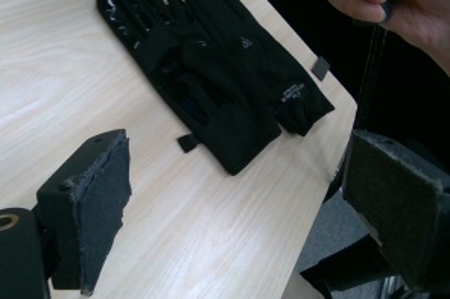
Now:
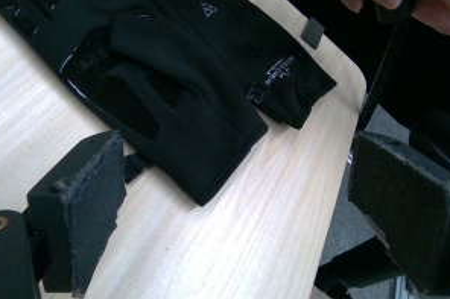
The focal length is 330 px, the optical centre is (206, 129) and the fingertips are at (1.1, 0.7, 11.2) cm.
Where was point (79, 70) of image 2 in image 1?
[161, 74]
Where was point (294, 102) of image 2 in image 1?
[301, 116]
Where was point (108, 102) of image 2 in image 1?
[177, 97]
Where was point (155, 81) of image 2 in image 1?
[208, 88]
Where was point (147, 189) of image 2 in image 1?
[198, 159]
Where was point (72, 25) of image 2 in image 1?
[158, 43]
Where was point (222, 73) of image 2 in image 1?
[253, 89]
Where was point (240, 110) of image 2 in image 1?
[264, 116]
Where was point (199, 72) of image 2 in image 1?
[237, 85]
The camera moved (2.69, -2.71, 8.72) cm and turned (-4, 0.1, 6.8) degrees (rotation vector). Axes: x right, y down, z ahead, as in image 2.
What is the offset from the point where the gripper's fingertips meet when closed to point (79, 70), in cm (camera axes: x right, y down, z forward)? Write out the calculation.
Match in image 1: (161, 74)
Lens distortion: small
Corrected for the turn = (161, 74) rotated by (4, -0.1, -6.8) degrees = (152, 56)
Disparity in x = 152 - 79 = 73 px
Pixels from centre = 152 - 206 = -54 px
Depth = (focal length · move right - pixels from centre · move ahead) / disparity = (330 · 2.69 - (-54) · 8.72) / 73 = (887.7 - (-470.88)) / 73 = 1358.58 / 73 = 18.6 cm
Right of the camera = (x - centre x) · depth / focal length = (79 - 206) · 18.6 / 330 = -7.2 cm
Down from the camera = (y - centre y) · depth / focal length = (70 - 129) · 18.6 / 330 = -3.3 cm
From the fingertips = (right, down, depth) - fingertips = (-7.2, -3.3, 18.6) - (1.1, 0.7, 11.2) = (-8.3, -4.0, 7.4) cm
If I closed now, would that point be between the fingertips? no
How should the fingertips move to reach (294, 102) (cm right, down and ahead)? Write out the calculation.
Match in image 1: (301, 116)
Lens distortion: small
Corrected for the turn = (301, 116) rotated by (4, -0.1, -6.8) degrees = (297, 82)
Disparity in y = 82 - 102 = -20 px
Pixels from centre = 82 - 129 = -47 px
Depth = (focal length · move down - pixels from centre · move ahead) / disparity = (330 · (-2.71) - (-47) · 8.72) / (-20) = (-894.3 - (-409.84)) / (-20) = -484.46 / (-20) = 24.2 cm
Right of the camera = (x - centre x) · depth / focal length = (294 - 206) · 24.2 / 330 = 6.5 cm
Down from the camera = (y - centre y) · depth / focal length = (102 - 129) · 24.2 / 330 = -2.0 cm
From the fingertips = (right, down, depth) - fingertips = (6.5, -2.0, 24.2) - (1.1, 0.7, 11.2) = (5.4, -2.7, 13.0) cm
If I closed now, would that point be between the fingertips? no
